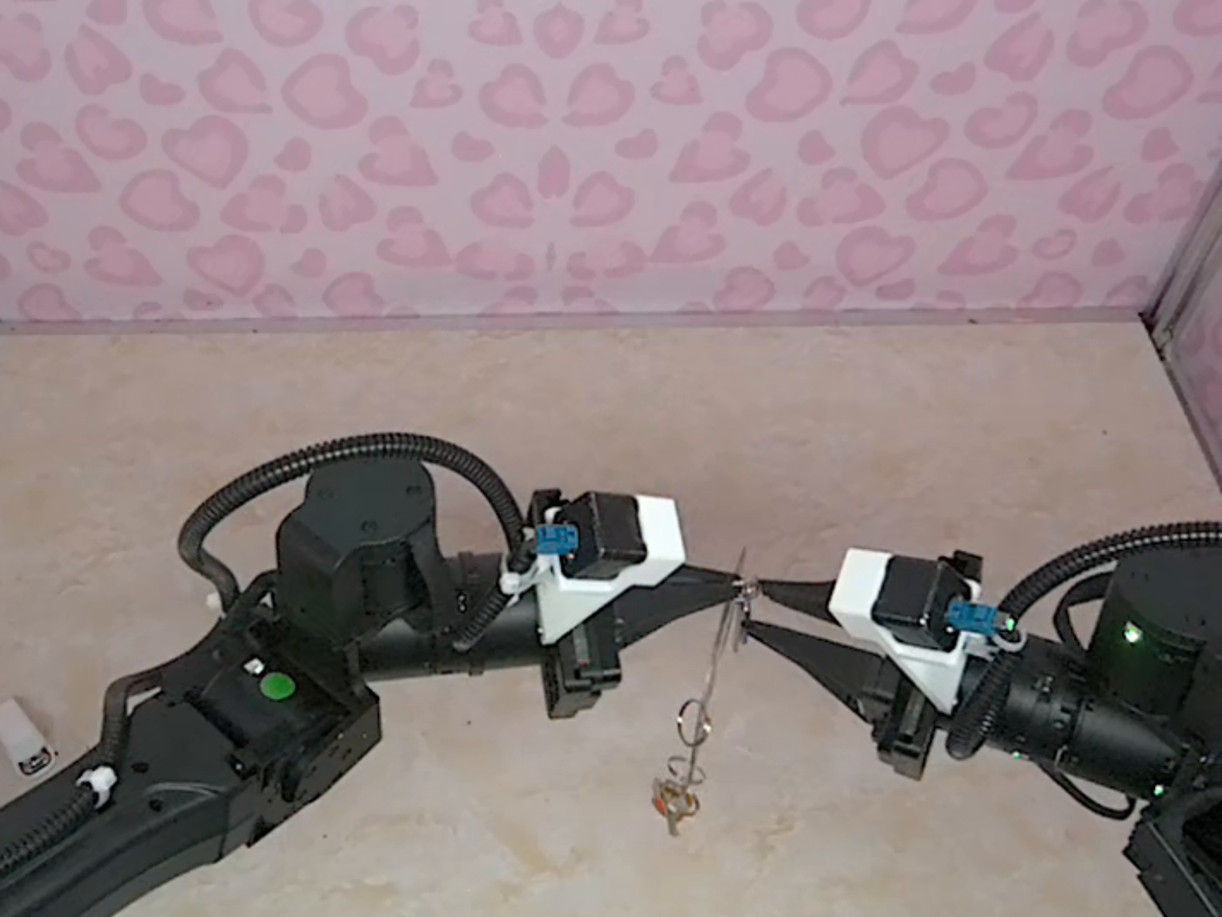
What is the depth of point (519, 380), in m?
1.199
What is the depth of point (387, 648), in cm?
59.8
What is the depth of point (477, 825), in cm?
92.1
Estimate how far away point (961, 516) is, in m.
1.090
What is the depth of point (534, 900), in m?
0.886
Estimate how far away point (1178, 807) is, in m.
0.537
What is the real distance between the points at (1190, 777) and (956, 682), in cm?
9.6
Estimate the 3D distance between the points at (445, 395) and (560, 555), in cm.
64.2
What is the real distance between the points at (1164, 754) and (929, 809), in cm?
39.5
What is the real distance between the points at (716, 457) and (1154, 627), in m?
0.630
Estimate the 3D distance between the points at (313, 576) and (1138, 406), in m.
0.926
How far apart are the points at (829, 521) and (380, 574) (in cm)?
63.2
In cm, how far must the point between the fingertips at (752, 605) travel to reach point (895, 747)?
10.6
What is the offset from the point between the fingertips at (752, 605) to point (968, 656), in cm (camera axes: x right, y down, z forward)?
10.4, 2.3, -1.8
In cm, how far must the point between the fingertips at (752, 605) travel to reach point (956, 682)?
11.4
